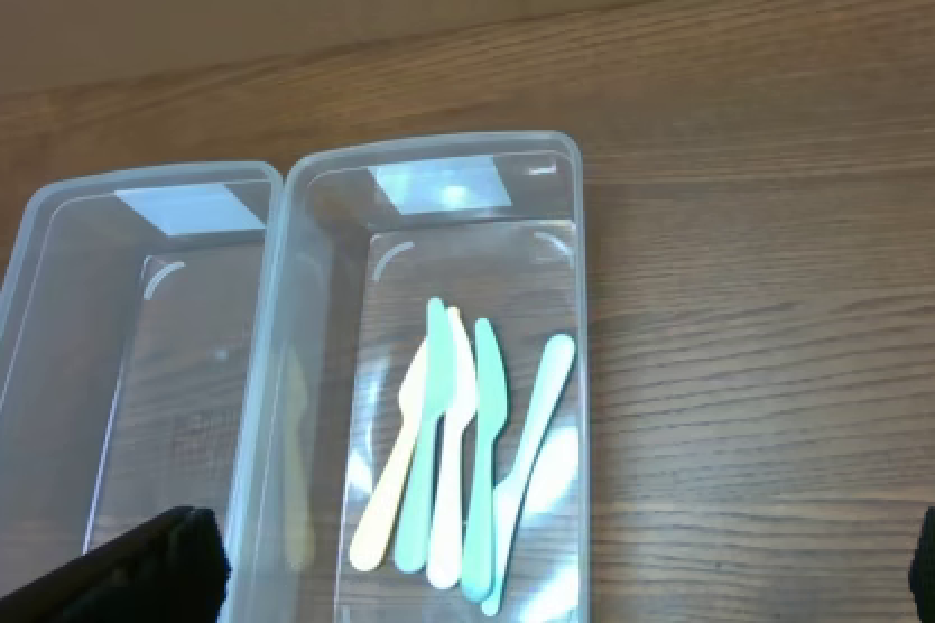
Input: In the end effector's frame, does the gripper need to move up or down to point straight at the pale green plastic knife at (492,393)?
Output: Down.
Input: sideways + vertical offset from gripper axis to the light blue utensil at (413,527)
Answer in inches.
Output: 3.6 inches left, 10.4 inches down.
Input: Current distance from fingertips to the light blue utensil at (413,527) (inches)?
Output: 15.4 inches.
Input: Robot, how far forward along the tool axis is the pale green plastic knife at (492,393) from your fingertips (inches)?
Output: 12.8 inches.
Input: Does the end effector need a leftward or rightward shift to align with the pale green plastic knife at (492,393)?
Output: Left.
